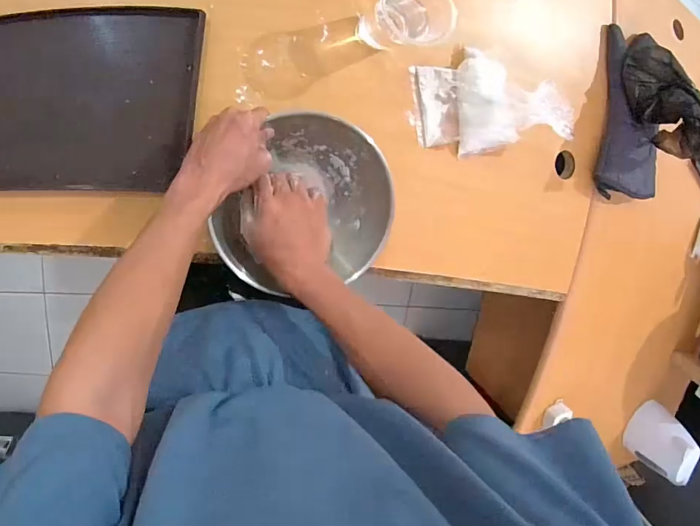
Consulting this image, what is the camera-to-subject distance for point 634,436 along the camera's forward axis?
934 mm

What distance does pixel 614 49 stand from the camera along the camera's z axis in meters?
0.65

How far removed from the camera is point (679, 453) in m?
0.83

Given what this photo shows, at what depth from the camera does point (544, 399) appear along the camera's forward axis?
2.766 ft

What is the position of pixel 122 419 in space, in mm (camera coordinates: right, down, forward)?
(-153, 104, 267)

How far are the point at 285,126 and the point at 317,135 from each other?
4.1 cm

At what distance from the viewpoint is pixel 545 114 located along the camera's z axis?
22.61 inches

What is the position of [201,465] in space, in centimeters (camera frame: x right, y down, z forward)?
(-9.7, 13.4, 27.0)

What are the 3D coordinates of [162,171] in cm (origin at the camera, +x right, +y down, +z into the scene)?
(-21.9, -11.5, 50.6)

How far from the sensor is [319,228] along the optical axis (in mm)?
530

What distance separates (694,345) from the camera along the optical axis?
0.99m

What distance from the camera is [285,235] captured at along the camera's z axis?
0.50m

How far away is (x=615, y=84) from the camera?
656 millimetres
